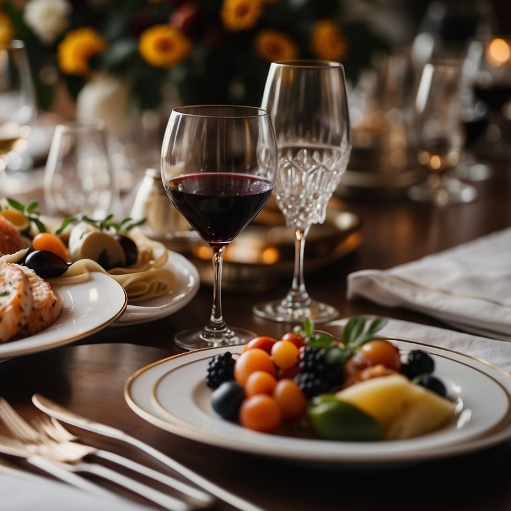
What distance is there between the gold serving tray at (277,249) and the pineapple slice at (399,405)? -> That's roughly 17.4 in.
Depth to the pineapple slice at (399,405), please. -> The pineapple slice at (399,405) sits about 34.2 in away.
Please give distance of pixel (284,428) from the wine glass with red wine at (217,188). -> Looks like 8.7 in.
